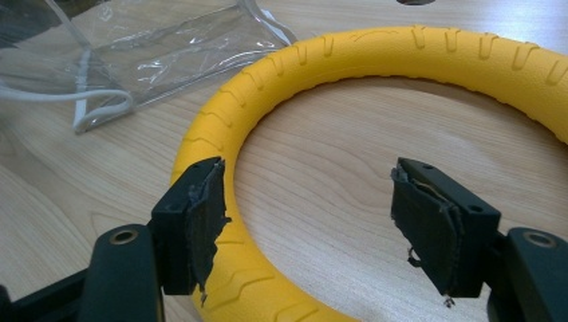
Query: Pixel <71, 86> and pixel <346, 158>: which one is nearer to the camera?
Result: Pixel <346, 158>
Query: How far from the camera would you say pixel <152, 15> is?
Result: 0.461 m
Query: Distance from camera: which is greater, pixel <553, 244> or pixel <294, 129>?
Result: Pixel <294, 129>
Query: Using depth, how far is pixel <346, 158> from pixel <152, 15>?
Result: 0.422 m
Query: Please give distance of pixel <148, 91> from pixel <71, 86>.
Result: 0.128 m
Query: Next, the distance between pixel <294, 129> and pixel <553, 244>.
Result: 0.193 m
